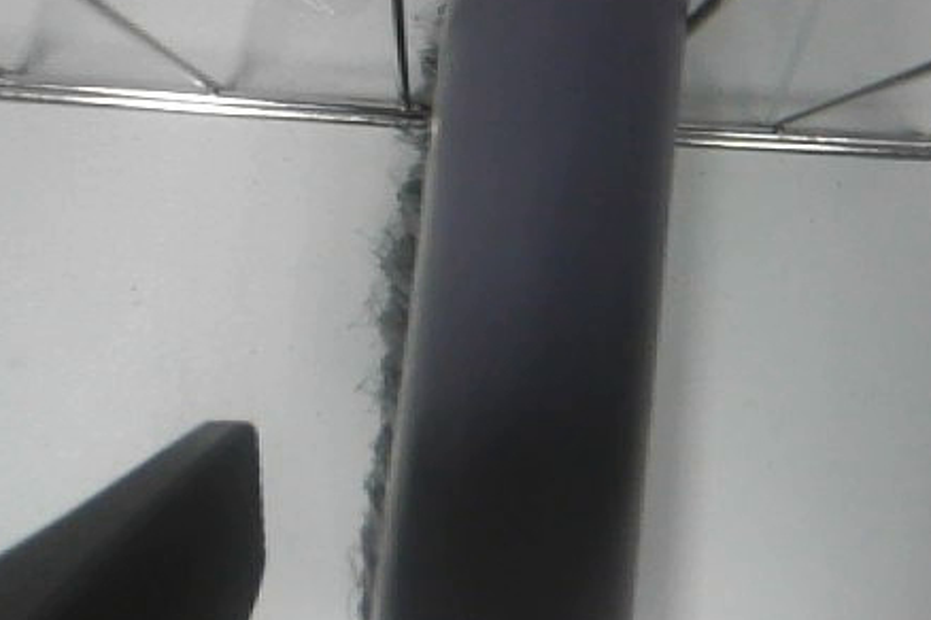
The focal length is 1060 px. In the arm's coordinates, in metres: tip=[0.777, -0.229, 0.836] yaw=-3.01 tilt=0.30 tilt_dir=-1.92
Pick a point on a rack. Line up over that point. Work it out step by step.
Rack: pixel (205, 102)
Spot straight below the gripper: (625, 496)
Gap right in the picture ≈ -0.066 m
Gap up in the picture ≈ 0.044 m
Picture right, in the arm's axes = (cos(yaw), sin(yaw)) = (cos(-3.01), sin(-3.01)) = (-0.991, -0.131)
Picture up, in the arm's axes = (-sin(yaw), cos(yaw)) = (0.131, -0.991)
Move = gap right * picture right + gap up * picture up = -0.066 * (-0.991, -0.131) + 0.044 * (0.131, -0.991) = (0.071, -0.035) m
Target = tip + move = (0.777, -0.229) + (0.071, -0.035) = (0.848, -0.264) m
Distance to move = sqrt(0.071^2 + (-0.035)^2) = 0.079 m
Lined up already (within 0.02 m)? 0.079 >= 0.02, so no
